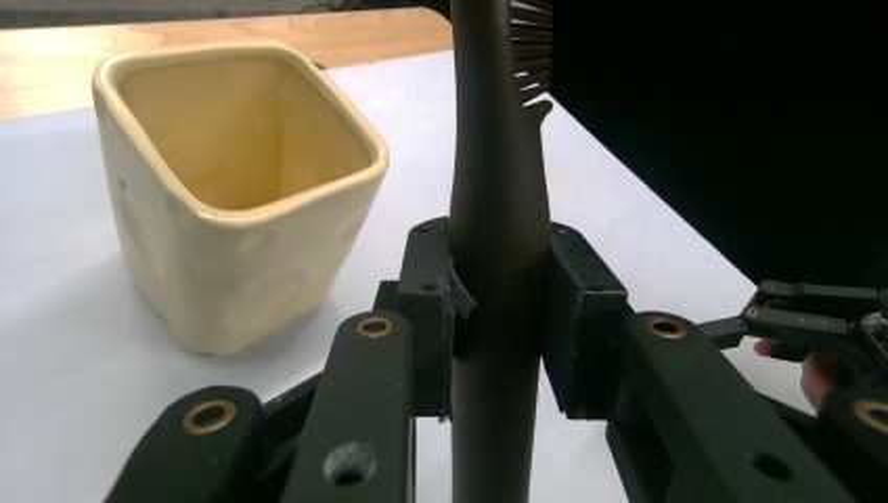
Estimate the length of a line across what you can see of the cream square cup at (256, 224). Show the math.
True size ≈ 12.8 cm
Opposite edges: (228, 45), (274, 333)
Size in the image = sqrt((274 - 228)^2 + (333 - 45)^2) = 292 px
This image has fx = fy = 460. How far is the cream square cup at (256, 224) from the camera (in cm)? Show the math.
Depth = focal length * true size / size in the image = 460 * 12.8 / 292 = 20.2 cm
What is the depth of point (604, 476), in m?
0.265
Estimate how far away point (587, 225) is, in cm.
40.5
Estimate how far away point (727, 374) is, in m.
0.062
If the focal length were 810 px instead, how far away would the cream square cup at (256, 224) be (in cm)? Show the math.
Depth = focal length * true size / size in the image = 810 * 12.8 / 292 = 35.5 cm
